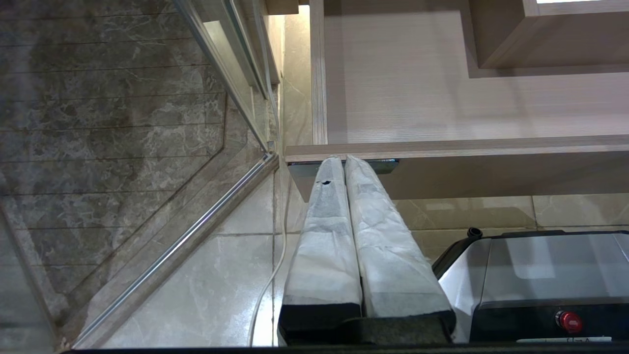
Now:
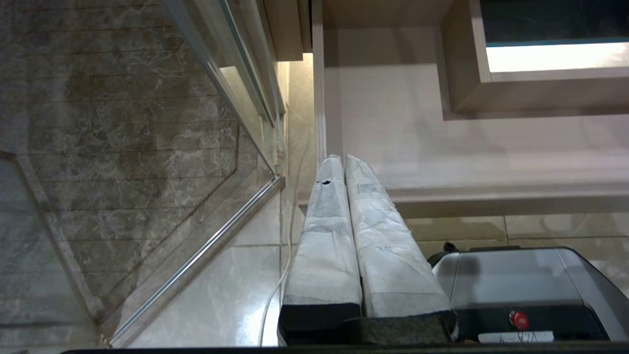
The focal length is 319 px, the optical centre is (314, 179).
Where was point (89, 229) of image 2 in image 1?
[53, 216]
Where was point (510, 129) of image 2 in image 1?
[552, 88]
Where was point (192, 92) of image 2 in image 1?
[174, 61]
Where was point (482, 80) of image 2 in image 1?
[527, 14]
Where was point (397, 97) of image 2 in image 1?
[412, 50]
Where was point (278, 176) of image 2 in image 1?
[271, 154]
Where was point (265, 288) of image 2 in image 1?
[255, 284]
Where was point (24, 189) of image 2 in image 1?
out of view
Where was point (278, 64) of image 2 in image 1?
[269, 18]
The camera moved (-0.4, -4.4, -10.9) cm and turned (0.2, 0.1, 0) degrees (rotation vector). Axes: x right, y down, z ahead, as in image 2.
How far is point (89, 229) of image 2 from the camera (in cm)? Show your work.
Match in image 1: (53, 216)
Lens distortion: small
With the camera's turn undone = (53, 216) rotated by (-0.2, -0.1, 0) degrees = (52, 217)
Shift in x = 52 - 89 = -37 px
Pixels from centre = 52 - 314 = -262 px
Depth = (focal length * move right - pixels from centre * move ahead) / shift = (319 * (-0.4) - (-262) * (-10.9)) / (-37) = (-127.6 - 2855.8) / (-37) = -2983.4 / (-37) = 80.6 cm
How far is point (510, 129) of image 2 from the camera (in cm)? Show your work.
Match in image 1: (552, 88)
Lens distortion: small
With the camera's turn undone = (552, 88) rotated by (-0.2, -0.1, 0) degrees = (551, 89)
Shift in x = 551 - 510 = 41 px
Pixels from centre = 551 - 314 = 237 px
Depth = (focal length * move right - pixels from centre * move ahead) / shift = (319 * (-0.4) - 237 * (-10.9)) / 41 = (-127.6 - (-2583.3)) / 41 = 2455.7 / 41 = 59.9 cm
